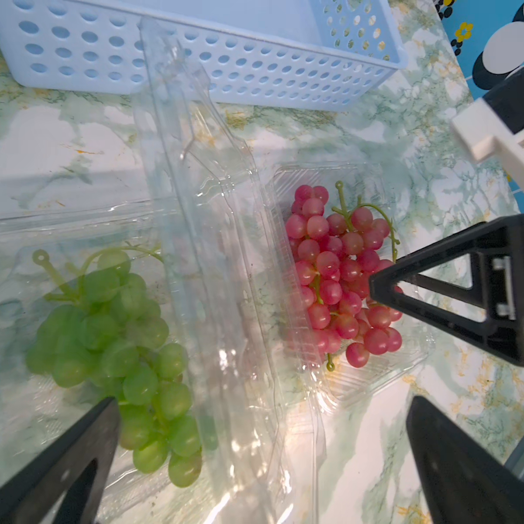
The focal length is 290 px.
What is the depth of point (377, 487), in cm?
25.5
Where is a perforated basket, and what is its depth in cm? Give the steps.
Location: (286, 53)
Opposite edges: (3, 55), (405, 55)
Size in the image = 405 - 3 = 402 px
Real size ≈ 32.8 cm
Depth = focal length × real size / size in the image = 290 × 32.8 / 402 = 23.7 cm
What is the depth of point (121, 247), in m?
0.207
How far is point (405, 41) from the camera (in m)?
0.482
